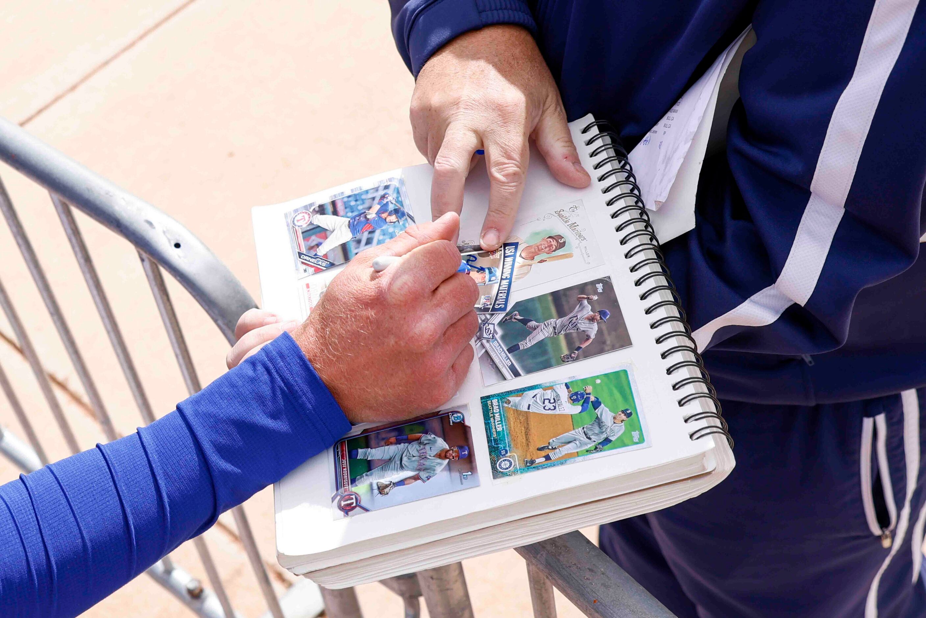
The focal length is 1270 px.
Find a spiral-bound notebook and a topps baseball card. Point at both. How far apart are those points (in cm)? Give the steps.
Spiral-bound notebook: at (528, 386), depth ≈ 71.1 cm
Topps baseball card: at (561, 423), depth ≈ 69.4 cm
Offset across the image ≈ 2.5 cm
Depth offset = 71.1 - 69.4 = 1.7 cm
Total distance = √(offset across the image² + depth offset²) = √(2.5² + 1.7²) = 3.0 cm
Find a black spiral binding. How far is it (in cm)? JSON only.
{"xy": [662, 276], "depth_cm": 72.6}
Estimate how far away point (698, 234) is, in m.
0.747
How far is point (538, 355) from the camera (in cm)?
72.2
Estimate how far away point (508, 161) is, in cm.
77.9
